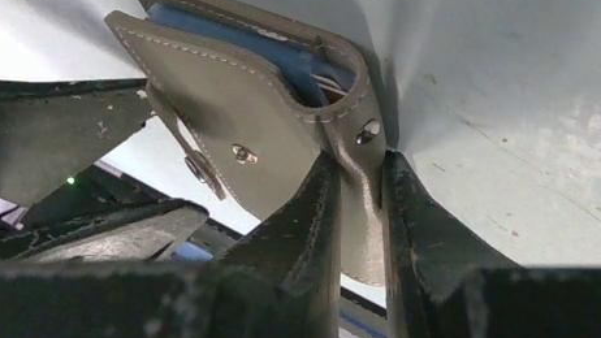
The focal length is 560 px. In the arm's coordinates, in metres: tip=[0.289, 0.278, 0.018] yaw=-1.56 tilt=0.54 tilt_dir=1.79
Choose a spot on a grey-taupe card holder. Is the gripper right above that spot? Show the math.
Grey-taupe card holder: pixel (237, 98)
Where the gripper would land: (374, 145)
Error right in the image ≈ -0.031 m
Error up in the image ≈ 0.019 m
Image right, in the arm's axes = (cos(yaw), sin(yaw)) = (cos(-1.56), sin(-1.56)) = (0.011, -1.000)
Image up, in the arm's axes = (-sin(yaw), cos(yaw)) = (1.000, 0.011)
Move = error right × image right + error up × image up = -0.031 × (0.011, -1.000) + 0.019 × (1.000, 0.011) = (0.019, 0.031) m
New position = tip + move = (0.289, 0.278) + (0.019, 0.031) = (0.308, 0.309) m
Distance to move = √(0.019² + 0.031²) = 0.036 m
Lined up (within 0.02 m)? 0.036 ≥ 0.02, so no
